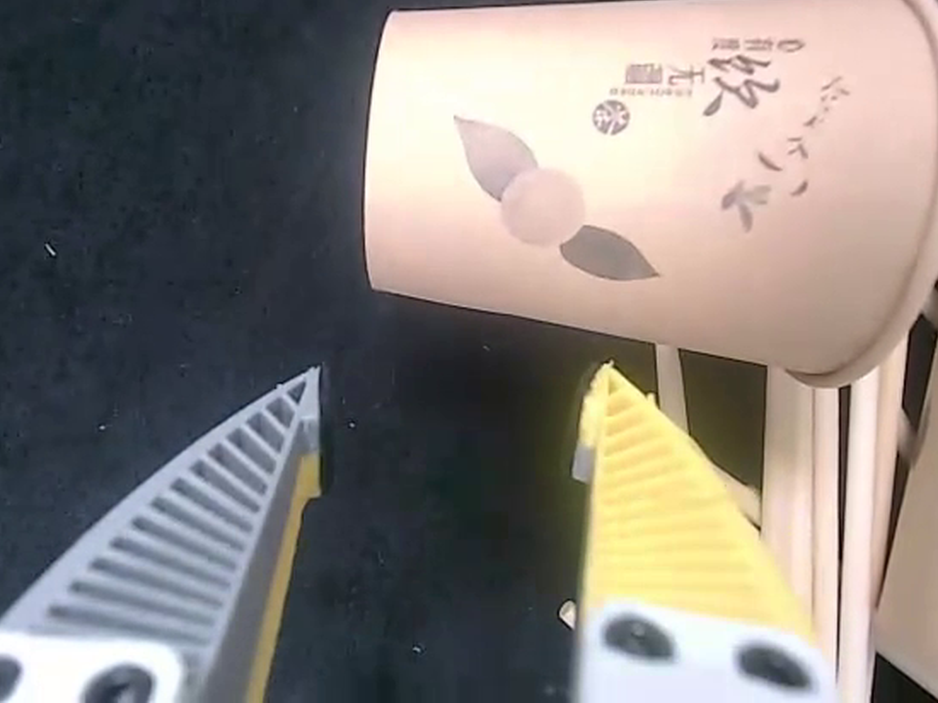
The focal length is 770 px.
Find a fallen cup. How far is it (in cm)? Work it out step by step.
Position in the image: (650, 191)
Edge pixels: (665, 0), (665, 343)
Apparent span = 343 - 0 = 343 px
Actual span ~ 5.6 cm
Depth = focal length * actual span / apparent span = 770 * 5.6 / 343 = 12.6 cm
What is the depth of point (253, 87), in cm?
18.1
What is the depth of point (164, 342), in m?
0.18
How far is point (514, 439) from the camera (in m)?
0.18
